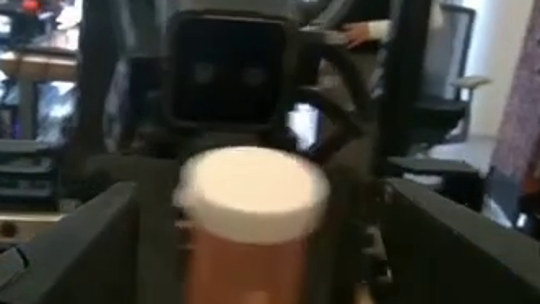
Prompt: What planar move lines the claw up with the orange bottle, no forward motion?
Response: left: 0.2 centimeters, up: 0.6 centimeters

Prompt: Depth reading at the orange bottle?
Response: 10.3 centimeters

